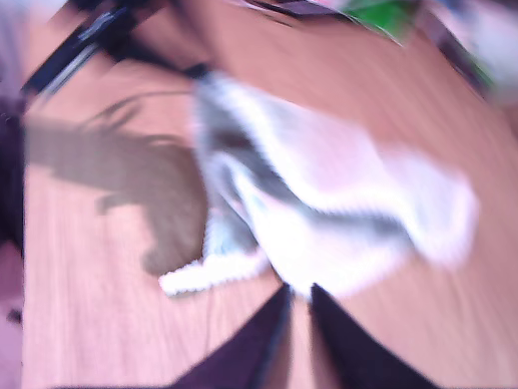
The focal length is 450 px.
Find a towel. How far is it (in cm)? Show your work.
Position in the image: (323, 207)
Endpoints: (205, 185), (473, 235)
Span in pixels = √((473 - 205)² + (235 - 185)²) = 273 px
Physical span ≈ 22.4 cm
Distance = focal length · physical span / span in pixels = 450 · 22.4 / 273 = 36.9 cm
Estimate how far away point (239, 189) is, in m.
0.34
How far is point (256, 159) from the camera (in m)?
0.38
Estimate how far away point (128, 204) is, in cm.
35.4
